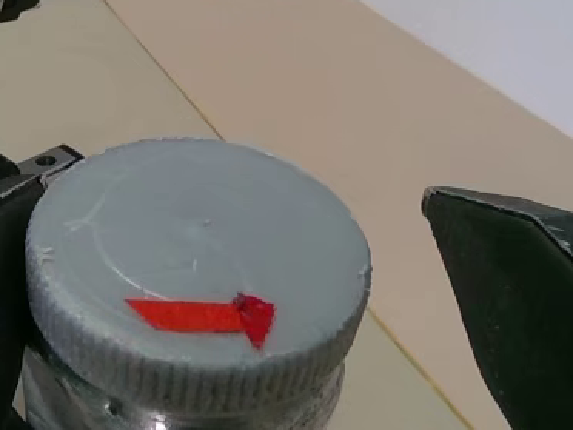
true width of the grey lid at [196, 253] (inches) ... 1.8
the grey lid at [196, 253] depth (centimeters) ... 7.9
